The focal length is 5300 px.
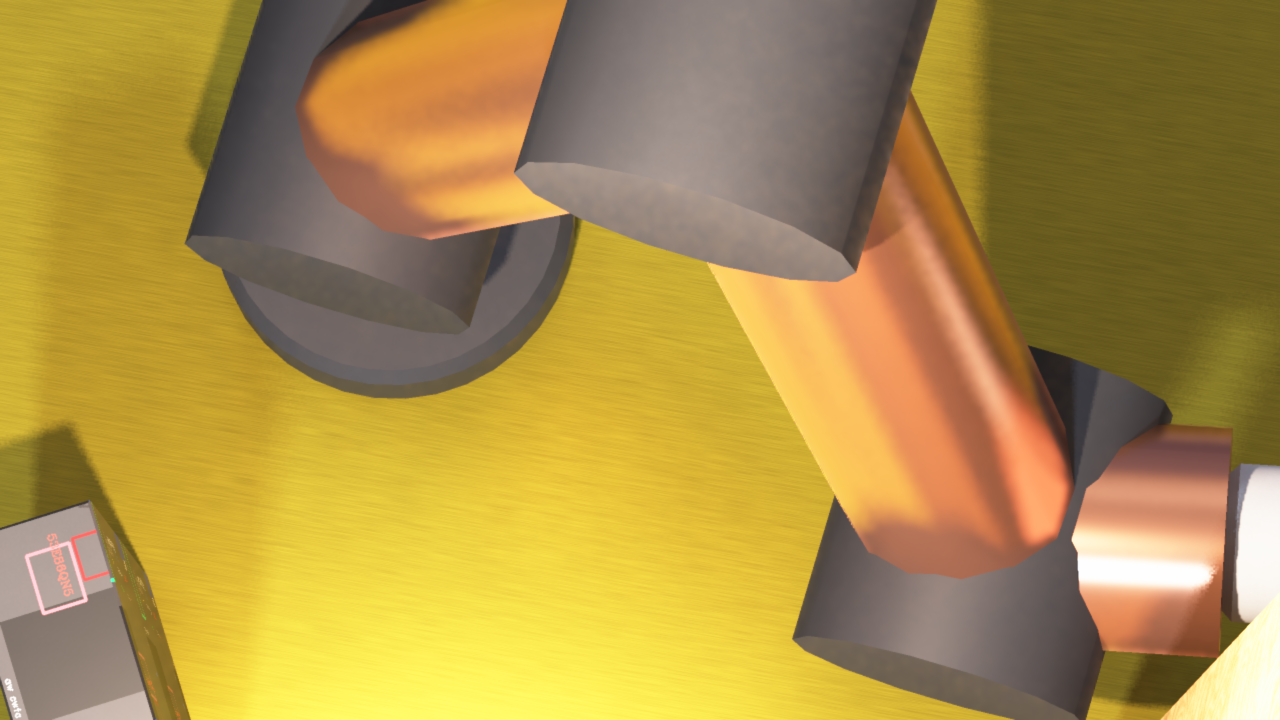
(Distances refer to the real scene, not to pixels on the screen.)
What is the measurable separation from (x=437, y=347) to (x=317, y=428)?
5.7 centimetres

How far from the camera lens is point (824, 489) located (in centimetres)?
168.4

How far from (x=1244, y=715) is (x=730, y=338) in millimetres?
546

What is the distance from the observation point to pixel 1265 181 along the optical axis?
5.577ft

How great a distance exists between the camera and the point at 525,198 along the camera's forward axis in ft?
4.614

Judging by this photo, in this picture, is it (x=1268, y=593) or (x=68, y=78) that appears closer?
(x=1268, y=593)

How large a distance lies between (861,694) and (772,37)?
450mm

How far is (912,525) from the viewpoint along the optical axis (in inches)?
57.60

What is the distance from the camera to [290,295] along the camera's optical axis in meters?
1.593

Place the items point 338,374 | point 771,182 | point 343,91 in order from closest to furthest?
point 771,182, point 343,91, point 338,374

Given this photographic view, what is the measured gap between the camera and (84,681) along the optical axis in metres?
1.499

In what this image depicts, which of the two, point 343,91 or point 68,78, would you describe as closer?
point 343,91

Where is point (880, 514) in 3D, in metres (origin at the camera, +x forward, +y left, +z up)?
(1.461, -0.066, -0.043)

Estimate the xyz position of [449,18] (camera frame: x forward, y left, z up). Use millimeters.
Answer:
(1420, 51, 92)

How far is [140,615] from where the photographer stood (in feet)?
5.174

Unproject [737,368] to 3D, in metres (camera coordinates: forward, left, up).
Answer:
(1.690, -0.031, -0.003)

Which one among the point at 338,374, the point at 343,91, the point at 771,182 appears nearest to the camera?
the point at 771,182

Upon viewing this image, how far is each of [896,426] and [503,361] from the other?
29.6cm

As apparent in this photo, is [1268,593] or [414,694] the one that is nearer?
[1268,593]

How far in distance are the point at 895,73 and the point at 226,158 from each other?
1.021 feet

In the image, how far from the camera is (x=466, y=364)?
1658 millimetres

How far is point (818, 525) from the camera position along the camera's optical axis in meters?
1.682

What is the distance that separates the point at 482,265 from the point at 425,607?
0.168m
